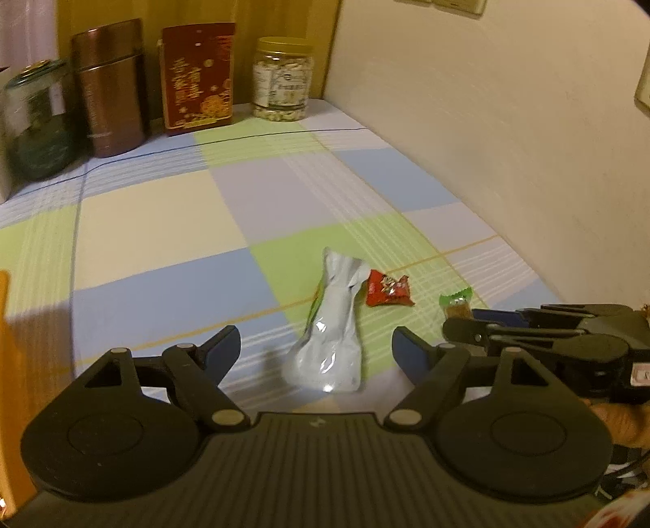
**Could you estimate how far pixel <368, 39> is from the camera? Reply in plain English.**
16.8 in, roughly.

**Roughly how far is pixel <291, 368> from pixel <139, 129> in the actual scene? Reply in plain English.**
About 15.4 in, straight-line.

**Please report the distance between the lens and pixel <443, 296>. Reply in plain English.**
Depth: 9.9 in.

**Estimate the distance from the camera to pixel <139, 129>. Reply in plain English.**
Somewhere near 14.2 in.

**distance from camera to pixel <326, 446>? Reply in plain English.**
Maybe 2.1 in.

**Work out how far pixel <368, 39> is from pixel <326, 446>. Reply in plain English.**
Straight line: 22.4 in.

